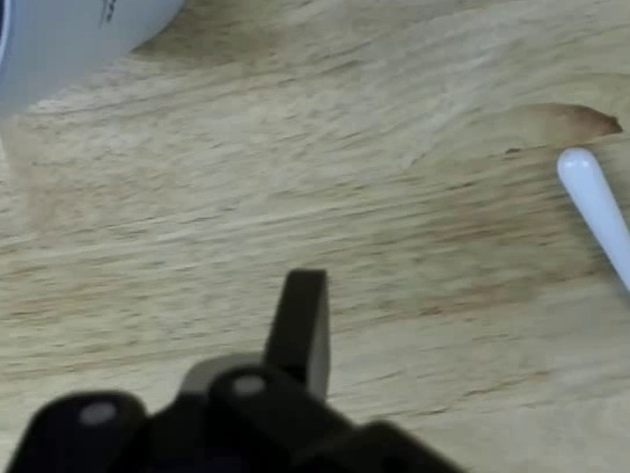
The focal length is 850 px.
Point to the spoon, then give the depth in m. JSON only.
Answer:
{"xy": [609, 228], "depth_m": 0.285}

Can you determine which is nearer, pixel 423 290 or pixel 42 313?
pixel 423 290

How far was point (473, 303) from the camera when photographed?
314 mm

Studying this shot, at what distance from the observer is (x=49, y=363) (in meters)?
0.36

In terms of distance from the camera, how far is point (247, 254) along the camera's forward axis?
0.33 m

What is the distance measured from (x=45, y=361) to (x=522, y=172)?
208mm

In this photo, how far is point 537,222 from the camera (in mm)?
297

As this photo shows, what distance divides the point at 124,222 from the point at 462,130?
0.13m

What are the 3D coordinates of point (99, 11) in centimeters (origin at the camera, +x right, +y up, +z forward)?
(-5.3, 5.6, 21.4)

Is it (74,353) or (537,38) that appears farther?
(74,353)

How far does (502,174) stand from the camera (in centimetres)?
29.4

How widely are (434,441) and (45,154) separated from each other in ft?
0.61

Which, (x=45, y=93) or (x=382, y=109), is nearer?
(x=45, y=93)

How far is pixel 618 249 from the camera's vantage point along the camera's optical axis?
0.29 meters

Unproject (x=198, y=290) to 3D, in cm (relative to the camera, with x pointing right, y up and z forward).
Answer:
(-4.4, -2.1, 33.5)

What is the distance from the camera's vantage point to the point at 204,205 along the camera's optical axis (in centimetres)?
32.2

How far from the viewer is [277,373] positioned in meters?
0.12

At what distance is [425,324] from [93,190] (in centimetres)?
13.5
